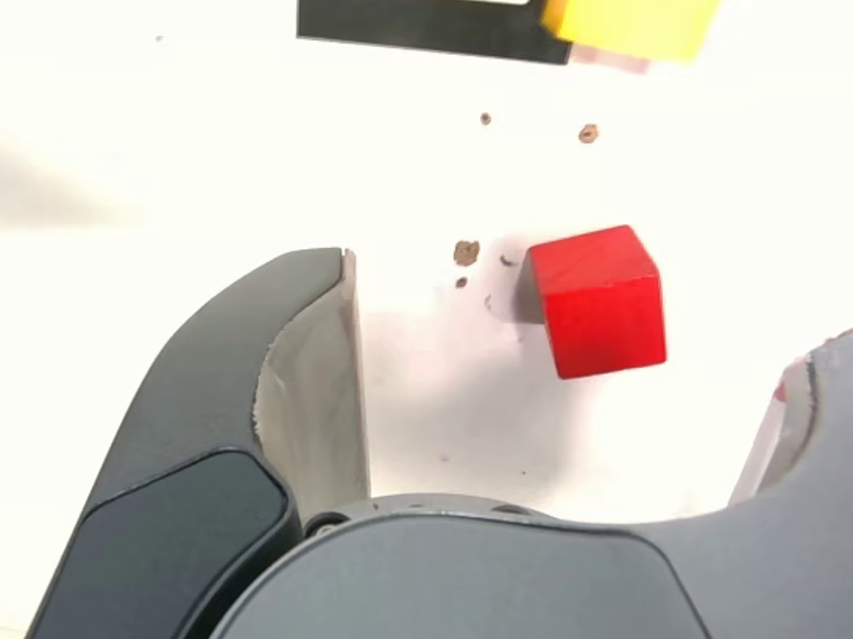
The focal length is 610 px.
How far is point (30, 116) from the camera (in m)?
0.250
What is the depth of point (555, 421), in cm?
29.7
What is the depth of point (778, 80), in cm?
20.7
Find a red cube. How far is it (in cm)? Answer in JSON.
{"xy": [594, 279], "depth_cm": 21.3}
